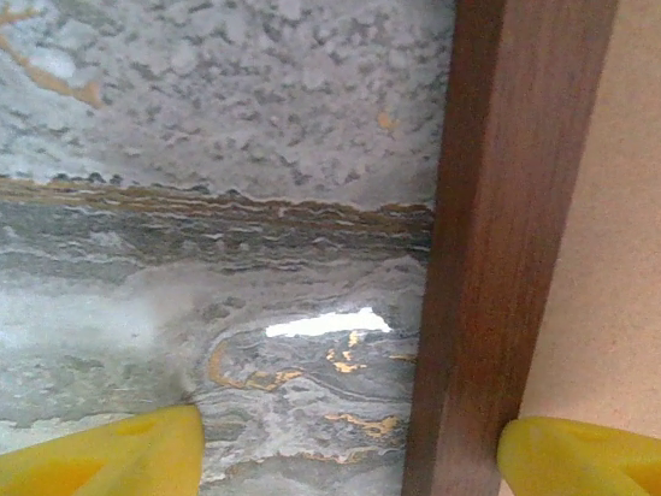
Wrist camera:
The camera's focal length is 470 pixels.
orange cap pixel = Orange cap not visible
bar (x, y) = 494,207
